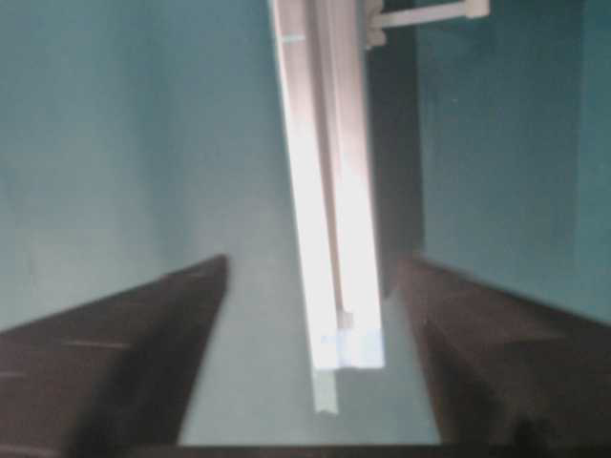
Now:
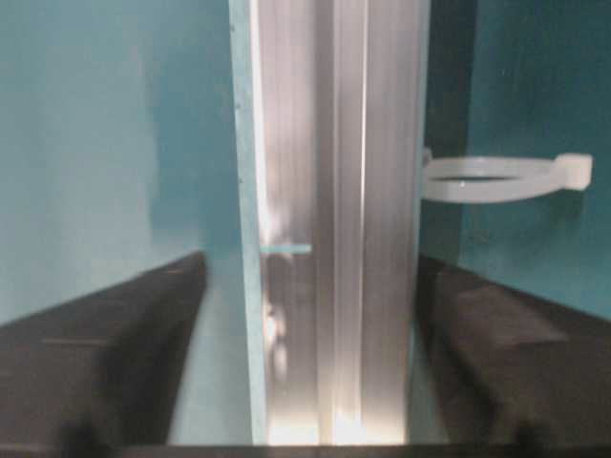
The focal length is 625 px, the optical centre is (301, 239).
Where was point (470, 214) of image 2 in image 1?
[416, 47]
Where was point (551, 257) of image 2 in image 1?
[472, 73]
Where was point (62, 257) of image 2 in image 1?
[165, 99]
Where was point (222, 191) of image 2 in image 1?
[260, 46]
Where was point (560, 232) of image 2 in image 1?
[477, 55]
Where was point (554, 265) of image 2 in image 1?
[475, 79]
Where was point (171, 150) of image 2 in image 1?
[227, 22]
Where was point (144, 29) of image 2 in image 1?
out of view
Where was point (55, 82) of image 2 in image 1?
out of view
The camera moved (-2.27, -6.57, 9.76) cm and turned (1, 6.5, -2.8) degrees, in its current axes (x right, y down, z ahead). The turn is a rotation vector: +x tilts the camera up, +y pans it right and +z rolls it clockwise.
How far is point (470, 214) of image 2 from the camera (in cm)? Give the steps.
Match in image 1: (416, 47)
Lens distortion: small
Without the rotation = (416, 47) rotated by (-1, -6.5, 2.8) degrees = (352, 66)
Shift in y = 66 − 214 = -148 px
Pixels from centre = 66 − 239 = -173 px
Depth = (focal length × move down − pixels from centre × move ahead) / shift = (625 × (-6.57) − (-173) × 9.76) / (-148) = (-4106.25 − (-1688.48)) / (-148) = -2417.77 / (-148) = 16.3 cm
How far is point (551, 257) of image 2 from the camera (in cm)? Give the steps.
Match in image 1: (472, 73)
Lens distortion: small
Without the rotation = (472, 73) rotated by (-1, -6.5, 2.8) degrees = (405, 95)
Shift in y = 95 − 257 = -162 px
Pixels from centre = 95 − 239 = -144 px
Depth = (focal length × move down − pixels from centre × move ahead) / shift = (625 × (-6.57) − (-144) × 9.76) / (-162) = (-4106.25 − (-1405.44)) / (-162) = -2700.81 / (-162) = 16.7 cm
